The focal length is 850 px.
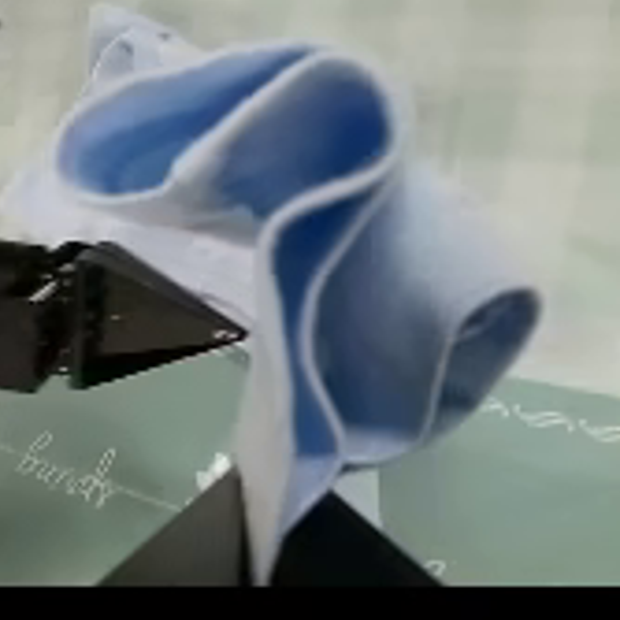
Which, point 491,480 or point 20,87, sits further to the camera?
point 20,87

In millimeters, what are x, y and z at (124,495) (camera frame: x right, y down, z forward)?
(-131, 131, 592)

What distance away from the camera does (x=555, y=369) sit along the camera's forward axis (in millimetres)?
463

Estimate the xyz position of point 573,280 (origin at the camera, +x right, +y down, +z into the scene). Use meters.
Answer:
(0.139, -0.016, 0.462)

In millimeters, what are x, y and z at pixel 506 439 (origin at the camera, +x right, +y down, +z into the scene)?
(107, 71, 471)

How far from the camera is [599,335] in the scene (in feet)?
1.487

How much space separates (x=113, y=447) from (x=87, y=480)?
35 mm

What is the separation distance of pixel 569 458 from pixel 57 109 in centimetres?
44.4

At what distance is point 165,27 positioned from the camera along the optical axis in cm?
59.8

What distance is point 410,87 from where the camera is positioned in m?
0.511

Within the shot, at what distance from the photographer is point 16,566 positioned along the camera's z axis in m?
0.636

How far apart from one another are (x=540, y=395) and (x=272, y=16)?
0.967 feet

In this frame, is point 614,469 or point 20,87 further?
point 20,87

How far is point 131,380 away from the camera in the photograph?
59.5 centimetres

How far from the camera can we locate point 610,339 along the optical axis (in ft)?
1.479

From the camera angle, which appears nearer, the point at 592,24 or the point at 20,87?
the point at 592,24

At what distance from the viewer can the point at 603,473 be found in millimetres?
448

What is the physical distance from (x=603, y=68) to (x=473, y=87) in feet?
0.226

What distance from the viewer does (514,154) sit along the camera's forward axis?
1.576 ft

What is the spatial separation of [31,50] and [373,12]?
0.291m

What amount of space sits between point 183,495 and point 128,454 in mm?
55
